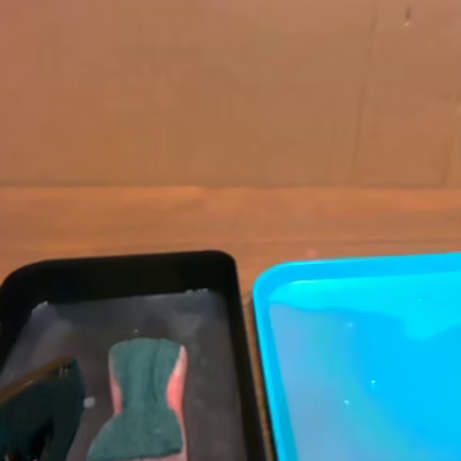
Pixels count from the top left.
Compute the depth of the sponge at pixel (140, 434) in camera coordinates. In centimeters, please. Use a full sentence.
Measured from the camera, the sponge at pixel (140, 434) is 23.0cm away.
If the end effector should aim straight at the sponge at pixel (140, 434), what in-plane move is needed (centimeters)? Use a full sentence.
To aim the arm at the sponge at pixel (140, 434), jog it 8.0cm left and 13.0cm down.
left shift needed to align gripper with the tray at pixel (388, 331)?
no
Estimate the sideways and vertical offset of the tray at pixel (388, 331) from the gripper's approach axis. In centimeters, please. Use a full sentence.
The alignment correction needed for the tray at pixel (388, 331) in the gripper frame is 8.7cm right and 15.9cm down.
